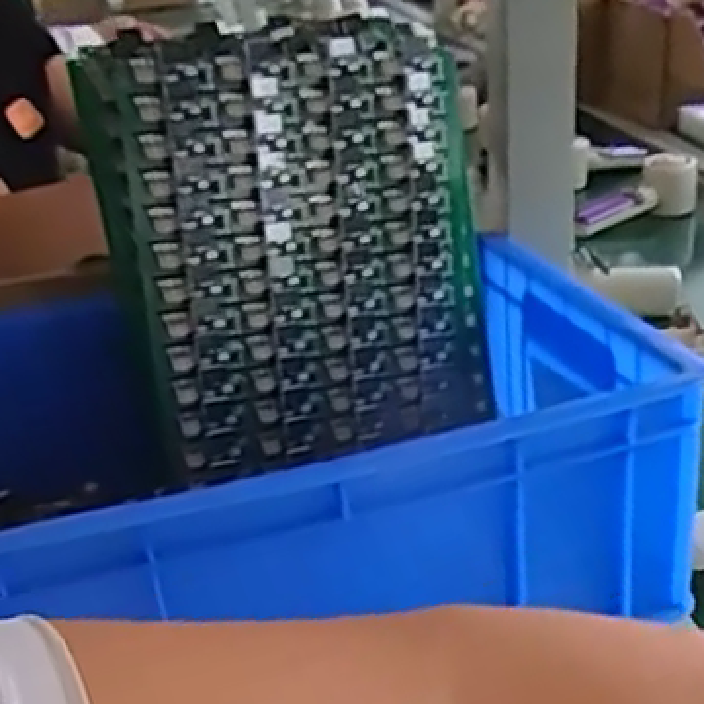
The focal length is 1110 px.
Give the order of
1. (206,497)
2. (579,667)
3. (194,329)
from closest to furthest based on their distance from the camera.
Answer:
(579,667) < (206,497) < (194,329)

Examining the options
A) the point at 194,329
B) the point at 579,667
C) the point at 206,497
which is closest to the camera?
the point at 579,667

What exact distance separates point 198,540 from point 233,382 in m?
0.156

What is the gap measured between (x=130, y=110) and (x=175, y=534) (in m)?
0.217

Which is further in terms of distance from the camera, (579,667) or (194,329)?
(194,329)

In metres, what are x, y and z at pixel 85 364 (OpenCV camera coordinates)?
(-0.147, 0.009, 0.636)

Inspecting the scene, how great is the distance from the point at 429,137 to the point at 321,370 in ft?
0.426

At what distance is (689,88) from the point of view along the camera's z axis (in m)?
1.681

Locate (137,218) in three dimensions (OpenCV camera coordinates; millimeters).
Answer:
(-98, -61, 539)

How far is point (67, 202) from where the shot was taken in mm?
1051

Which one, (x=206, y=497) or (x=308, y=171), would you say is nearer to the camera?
(x=206, y=497)

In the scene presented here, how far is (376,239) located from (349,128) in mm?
56

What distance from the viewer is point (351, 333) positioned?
57.7cm

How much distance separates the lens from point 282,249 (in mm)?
558

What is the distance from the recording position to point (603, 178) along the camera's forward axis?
4.713 feet

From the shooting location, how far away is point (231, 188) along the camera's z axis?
0.542 meters

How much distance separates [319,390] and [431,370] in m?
0.063

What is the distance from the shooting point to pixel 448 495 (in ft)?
1.429

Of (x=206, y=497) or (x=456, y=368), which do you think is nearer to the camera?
(x=206, y=497)

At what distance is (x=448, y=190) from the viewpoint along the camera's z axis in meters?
0.598

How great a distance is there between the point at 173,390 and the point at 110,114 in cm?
13.0

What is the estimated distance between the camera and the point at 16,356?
631 millimetres

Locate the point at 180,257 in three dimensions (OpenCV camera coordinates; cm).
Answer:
(-7.9, -4.3, 54.0)
